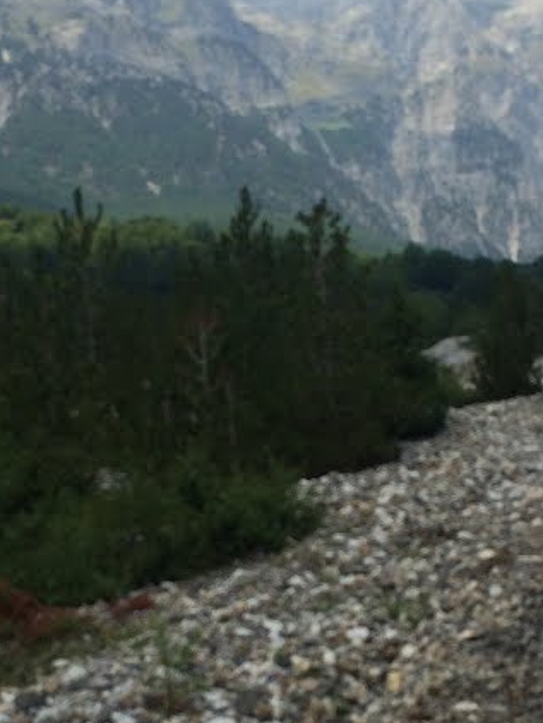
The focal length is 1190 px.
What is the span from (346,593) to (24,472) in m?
8.10

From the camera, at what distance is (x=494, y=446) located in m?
26.0

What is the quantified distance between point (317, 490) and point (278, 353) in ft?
18.1

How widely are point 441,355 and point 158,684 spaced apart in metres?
48.0

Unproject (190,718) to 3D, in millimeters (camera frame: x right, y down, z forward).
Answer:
(-752, 3334, 10932)

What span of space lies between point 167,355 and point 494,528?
9.49 meters

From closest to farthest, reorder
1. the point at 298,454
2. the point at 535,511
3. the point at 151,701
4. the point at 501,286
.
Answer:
the point at 151,701, the point at 535,511, the point at 298,454, the point at 501,286

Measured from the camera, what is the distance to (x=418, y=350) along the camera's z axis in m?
35.3

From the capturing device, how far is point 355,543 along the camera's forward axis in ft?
56.9

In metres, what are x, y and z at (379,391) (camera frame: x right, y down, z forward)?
(2.49, 0.72, 27.52)

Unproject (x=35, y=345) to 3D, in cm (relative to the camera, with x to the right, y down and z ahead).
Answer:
(-538, -34, 2731)

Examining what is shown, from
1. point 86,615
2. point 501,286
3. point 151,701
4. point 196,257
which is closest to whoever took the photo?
point 151,701

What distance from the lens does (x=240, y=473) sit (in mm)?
20327

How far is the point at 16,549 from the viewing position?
56.1ft

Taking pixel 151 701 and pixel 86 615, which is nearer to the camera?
pixel 151 701

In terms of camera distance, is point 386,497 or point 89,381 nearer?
point 386,497

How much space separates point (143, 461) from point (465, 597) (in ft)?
29.5

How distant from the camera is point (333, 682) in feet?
38.7

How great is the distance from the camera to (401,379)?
104ft

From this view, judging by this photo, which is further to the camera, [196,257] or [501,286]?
[501,286]

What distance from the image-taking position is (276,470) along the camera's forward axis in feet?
65.9

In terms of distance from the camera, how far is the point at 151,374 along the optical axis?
2537 centimetres

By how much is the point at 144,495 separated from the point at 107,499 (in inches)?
31.8
